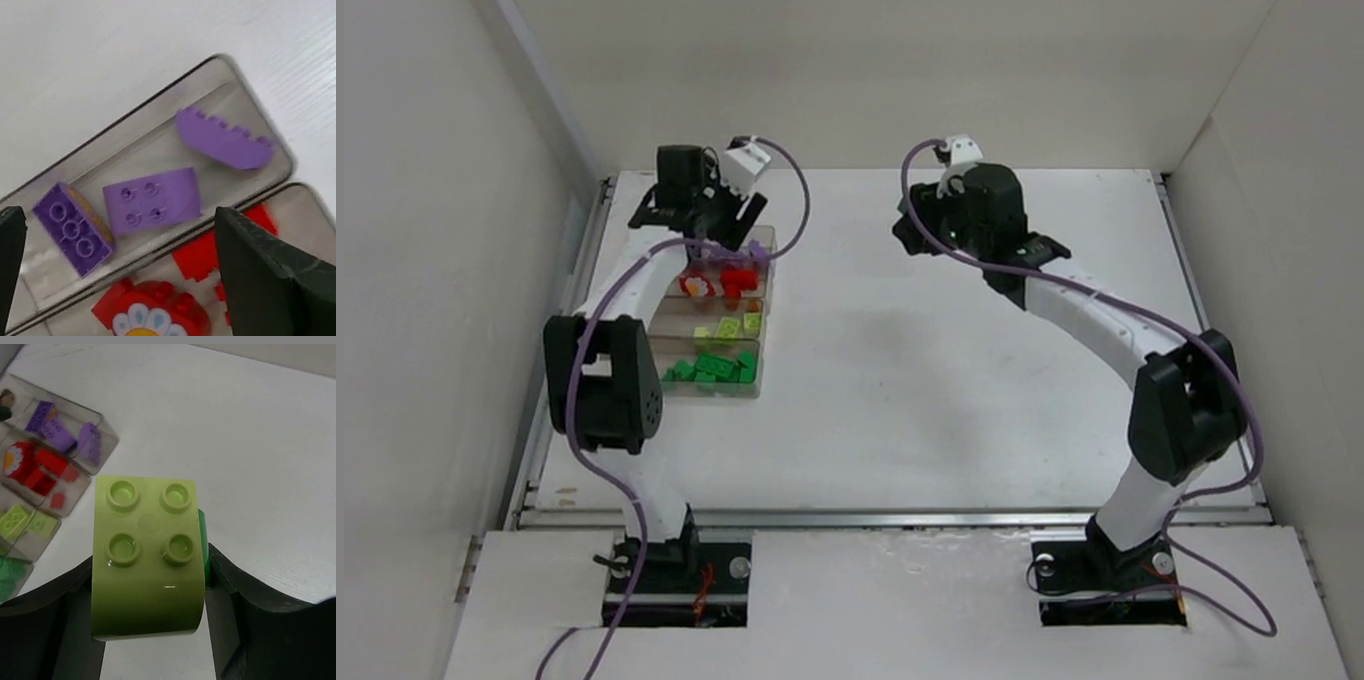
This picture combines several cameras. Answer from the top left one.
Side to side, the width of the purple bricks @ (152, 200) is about 1.3 inches.
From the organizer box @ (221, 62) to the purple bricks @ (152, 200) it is 4.1 inches.
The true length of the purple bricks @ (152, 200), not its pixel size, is 2.3 inches.
